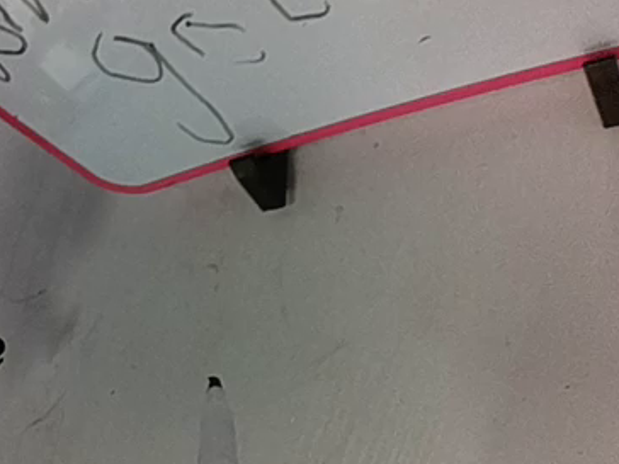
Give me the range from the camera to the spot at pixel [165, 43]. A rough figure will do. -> 211mm
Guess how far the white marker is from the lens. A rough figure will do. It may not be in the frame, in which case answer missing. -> 106mm
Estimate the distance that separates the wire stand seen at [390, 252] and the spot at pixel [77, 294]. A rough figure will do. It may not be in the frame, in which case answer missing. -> missing
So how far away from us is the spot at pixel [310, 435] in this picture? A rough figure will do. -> 245mm
